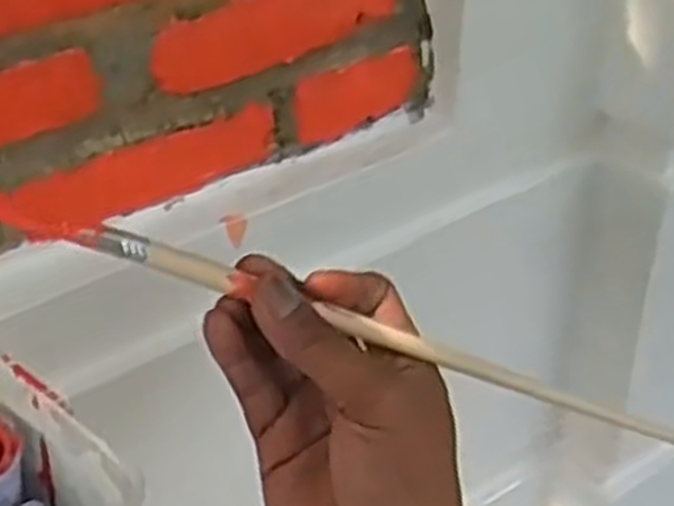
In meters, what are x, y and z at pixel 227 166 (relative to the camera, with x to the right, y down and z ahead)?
(-0.061, -0.049, 0.580)

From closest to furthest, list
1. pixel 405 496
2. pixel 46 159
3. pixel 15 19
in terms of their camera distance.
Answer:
pixel 405 496 < pixel 15 19 < pixel 46 159

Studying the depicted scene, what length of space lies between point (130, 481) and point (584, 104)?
1.465 ft

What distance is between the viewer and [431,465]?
0.396 meters

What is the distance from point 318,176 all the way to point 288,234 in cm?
16.4

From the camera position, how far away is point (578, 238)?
2.459 feet

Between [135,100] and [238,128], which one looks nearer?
[135,100]

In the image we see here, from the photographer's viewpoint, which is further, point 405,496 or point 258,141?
point 258,141

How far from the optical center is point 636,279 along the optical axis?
74.0 cm

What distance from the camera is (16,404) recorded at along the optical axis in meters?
0.403

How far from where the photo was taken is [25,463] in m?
0.401

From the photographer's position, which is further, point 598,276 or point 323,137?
point 598,276

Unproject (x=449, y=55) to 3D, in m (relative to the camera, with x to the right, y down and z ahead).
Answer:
(0.066, -0.116, 0.613)

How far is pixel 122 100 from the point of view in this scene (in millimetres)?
514

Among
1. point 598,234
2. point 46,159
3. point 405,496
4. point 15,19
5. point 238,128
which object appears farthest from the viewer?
point 598,234

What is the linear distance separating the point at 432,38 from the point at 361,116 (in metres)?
0.062

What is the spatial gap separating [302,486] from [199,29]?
23.7 centimetres

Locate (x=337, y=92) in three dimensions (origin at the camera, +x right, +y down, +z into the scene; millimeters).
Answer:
(0, -93, 600)

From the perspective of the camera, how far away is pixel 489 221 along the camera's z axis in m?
0.774

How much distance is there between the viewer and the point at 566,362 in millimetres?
793

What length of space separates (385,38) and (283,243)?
21.4cm

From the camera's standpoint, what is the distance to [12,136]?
0.487 m

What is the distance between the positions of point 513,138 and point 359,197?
0.396ft
